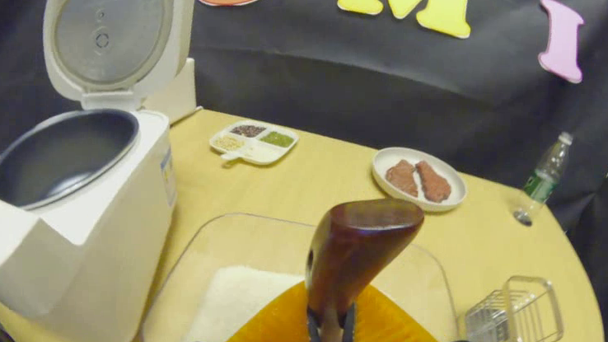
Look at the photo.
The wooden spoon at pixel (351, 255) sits 8 centimetres from the camera.
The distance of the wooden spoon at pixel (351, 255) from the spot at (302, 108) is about 67 centimetres.
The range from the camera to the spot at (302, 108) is 71 centimetres.
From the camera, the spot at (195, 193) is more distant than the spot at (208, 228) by 6 centimetres.
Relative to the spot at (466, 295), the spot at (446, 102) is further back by 35 centimetres.
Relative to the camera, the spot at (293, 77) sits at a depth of 68 centimetres.
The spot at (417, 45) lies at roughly 57 centimetres from the camera.
